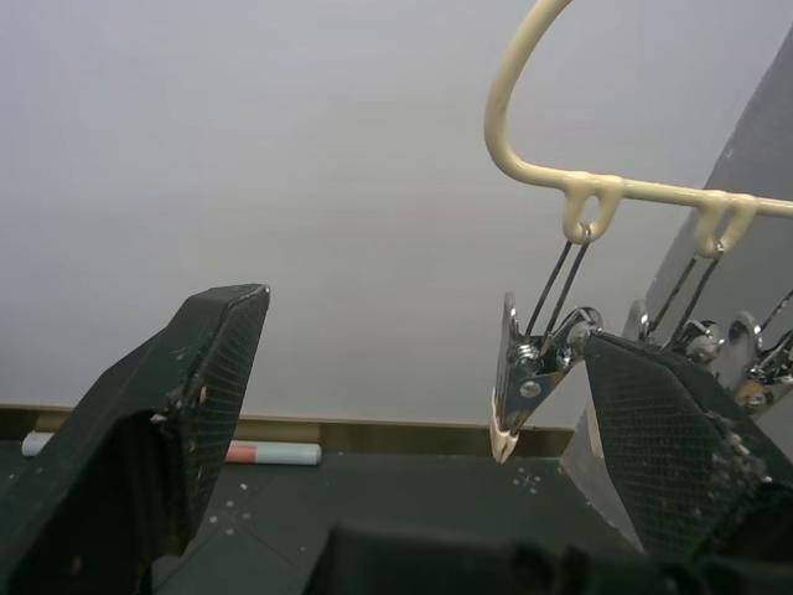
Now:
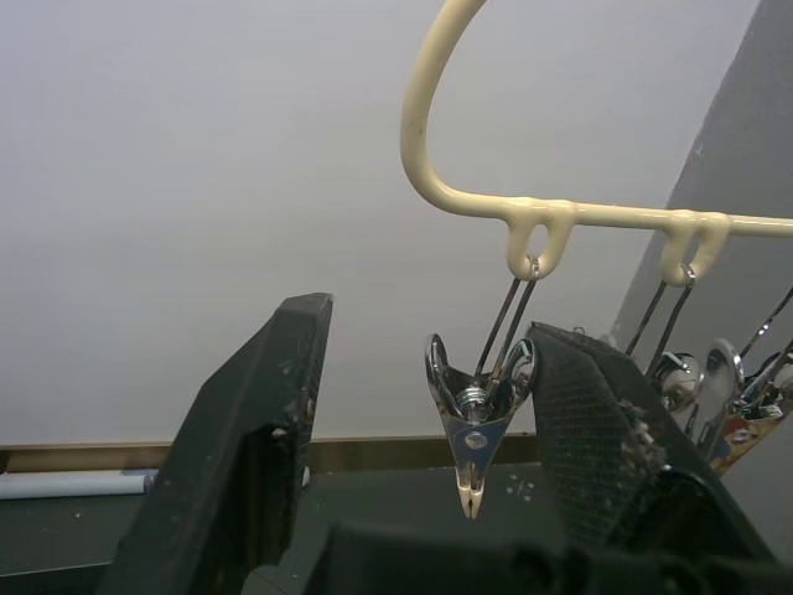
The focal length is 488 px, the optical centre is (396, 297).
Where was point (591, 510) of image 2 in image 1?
on the gripper
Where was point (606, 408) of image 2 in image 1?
on the gripper
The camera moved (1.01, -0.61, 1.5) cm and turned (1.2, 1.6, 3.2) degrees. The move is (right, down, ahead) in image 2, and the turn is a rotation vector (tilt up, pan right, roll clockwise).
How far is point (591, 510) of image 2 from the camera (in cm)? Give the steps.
Match in image 1: it moves with the camera, so can't triangulate
Depth by eye ≈ 7.3 cm
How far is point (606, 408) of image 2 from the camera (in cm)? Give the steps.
Match in image 1: it moves with the camera, so can't triangulate
Depth by eye ≈ 7.3 cm
